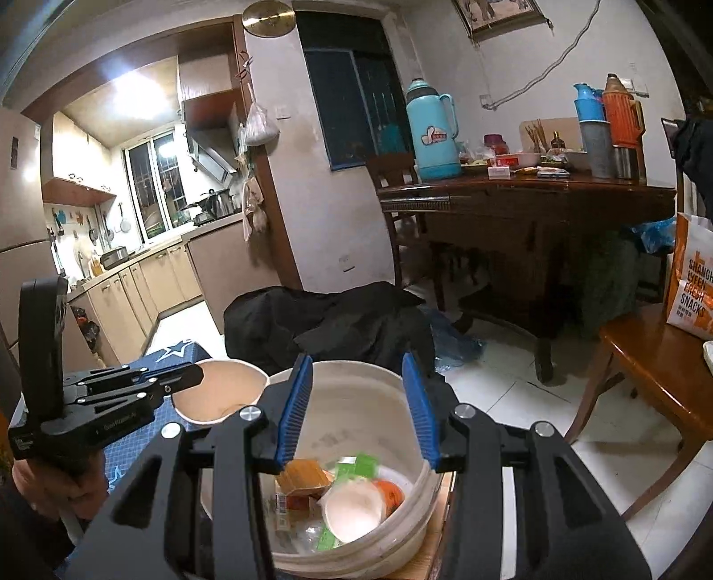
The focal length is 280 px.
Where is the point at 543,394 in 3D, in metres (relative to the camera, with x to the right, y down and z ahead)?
(0.670, 0.366, 0.782)

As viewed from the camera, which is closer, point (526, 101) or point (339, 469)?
point (339, 469)

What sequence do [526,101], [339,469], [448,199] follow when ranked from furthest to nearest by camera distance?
[526,101], [448,199], [339,469]

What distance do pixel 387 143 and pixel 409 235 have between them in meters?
0.714

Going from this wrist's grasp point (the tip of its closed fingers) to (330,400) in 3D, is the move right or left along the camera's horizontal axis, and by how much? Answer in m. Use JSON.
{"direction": "left", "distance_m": 0.041}

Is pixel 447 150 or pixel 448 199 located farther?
pixel 447 150

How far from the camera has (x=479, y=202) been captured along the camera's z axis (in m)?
0.532

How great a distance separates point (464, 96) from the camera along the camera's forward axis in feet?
4.689

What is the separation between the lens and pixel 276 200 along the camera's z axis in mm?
1359

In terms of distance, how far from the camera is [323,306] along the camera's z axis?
1.471m

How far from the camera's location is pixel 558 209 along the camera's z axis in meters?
0.373

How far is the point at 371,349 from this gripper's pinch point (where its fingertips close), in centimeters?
98.2

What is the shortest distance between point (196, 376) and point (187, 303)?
3166mm

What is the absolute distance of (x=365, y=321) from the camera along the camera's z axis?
3.977 ft

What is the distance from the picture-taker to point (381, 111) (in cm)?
165.8

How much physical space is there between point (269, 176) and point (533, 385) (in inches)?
61.84

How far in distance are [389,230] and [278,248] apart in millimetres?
719

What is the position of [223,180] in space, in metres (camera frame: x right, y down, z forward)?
(-1.322, -1.094, 2.233)

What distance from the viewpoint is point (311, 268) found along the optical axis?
61.37 inches

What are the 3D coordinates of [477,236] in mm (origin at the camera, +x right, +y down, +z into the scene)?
(349, -171, 745)

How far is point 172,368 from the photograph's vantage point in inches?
6.78

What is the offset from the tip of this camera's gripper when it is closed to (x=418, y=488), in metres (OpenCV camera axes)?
(0.041, 0.104, 0.029)

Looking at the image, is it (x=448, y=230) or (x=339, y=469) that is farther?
(x=448, y=230)

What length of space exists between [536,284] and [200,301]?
318.3 centimetres

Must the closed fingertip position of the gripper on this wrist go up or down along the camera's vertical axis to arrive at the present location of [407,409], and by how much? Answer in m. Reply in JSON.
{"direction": "down", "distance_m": 0.088}

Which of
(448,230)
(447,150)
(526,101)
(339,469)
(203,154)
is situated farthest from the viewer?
(203,154)

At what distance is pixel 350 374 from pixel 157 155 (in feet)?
12.630
